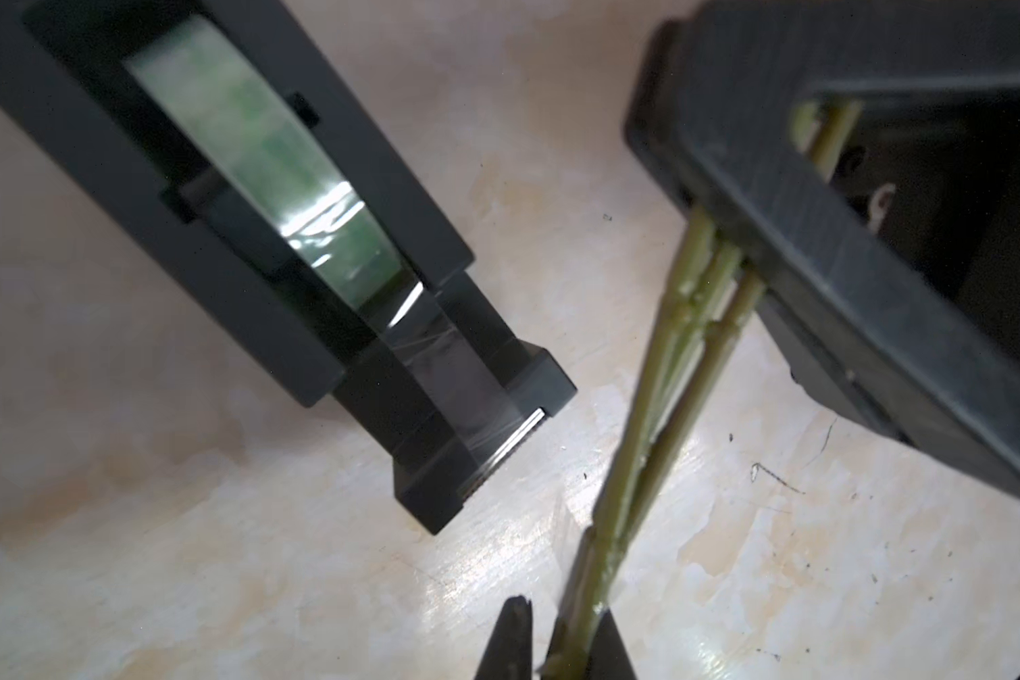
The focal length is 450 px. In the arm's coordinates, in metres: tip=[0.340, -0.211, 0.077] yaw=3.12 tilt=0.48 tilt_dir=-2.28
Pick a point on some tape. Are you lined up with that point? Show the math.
Tape: at (259, 138)
Going straight down, the gripper lands at: (486, 504)
Offset right in the image ≈ -0.046 m
Offset up in the image ≈ 0.085 m
Image right, in the arm's axes = (cos(yaw), sin(yaw)) = (cos(3.12), sin(3.12)) = (-1.000, 0.022)
Image up, in the arm's axes = (-sin(yaw), cos(yaw)) = (-0.022, -1.000)
Move = offset right × image right + offset up × image up = -0.046 × (-1.000, 0.022) + 0.085 × (-0.022, -1.000) = (0.044, -0.086) m
Target = tip + move = (0.340, -0.211) + (0.044, -0.086) = (0.384, -0.297) m
Distance to move = √(0.044² + (-0.086)²) = 0.097 m
Lined up (within 0.02 m)? 0.097 ≥ 0.02, so no
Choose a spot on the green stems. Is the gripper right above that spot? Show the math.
Green stems: at (633, 445)
Going straight down, the gripper lands at: (486, 504)
Offset right in the image ≈ 0.006 m
Offset up in the image ≈ 0.041 m
Image right, in the arm's axes = (cos(yaw), sin(yaw)) = (cos(3.12), sin(3.12)) = (-1.000, 0.022)
Image up, in the arm's axes = (-sin(yaw), cos(yaw)) = (-0.022, -1.000)
Move = offset right × image right + offset up × image up = 0.006 × (-1.000, 0.022) + 0.041 × (-0.022, -1.000) = (-0.007, -0.041) m
Target = tip + move = (0.340, -0.211) + (-0.007, -0.041) = (0.333, -0.252) m
Distance to move = √((-0.007)² + (-0.041)²) = 0.042 m
Lined up (within 0.02 m)? 0.042 ≥ 0.02, so no
